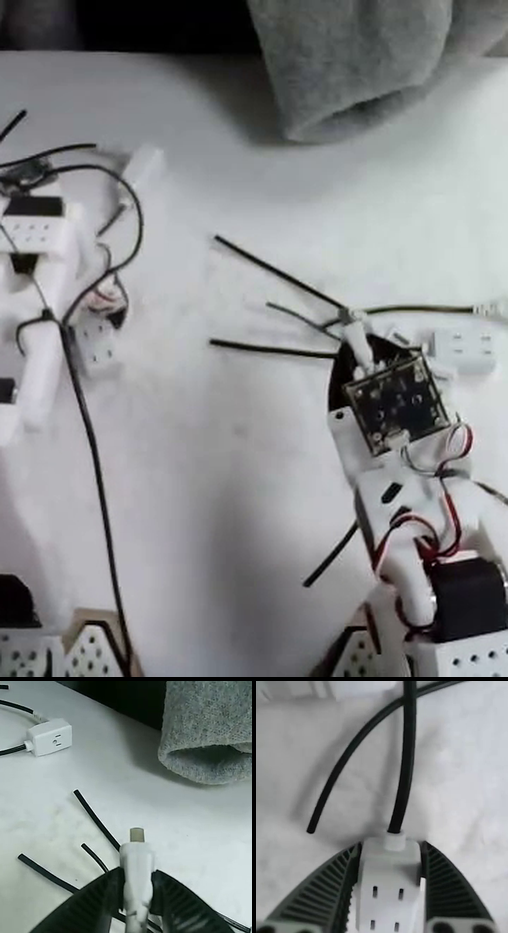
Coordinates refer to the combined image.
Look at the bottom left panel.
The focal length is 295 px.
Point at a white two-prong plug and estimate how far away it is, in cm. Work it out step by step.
Location: (135, 857)
Edge pixels: (123, 889), (151, 888)
Apparent size = √((151 - 123)² + (889 - 888)²) = 28 px
True size ≈ 1.2 cm
Depth = focal length · true size / apparent size = 295 · 1.2 / 28 = 12.6 cm
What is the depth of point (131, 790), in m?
0.360
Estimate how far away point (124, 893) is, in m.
0.128
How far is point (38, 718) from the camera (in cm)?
38.8
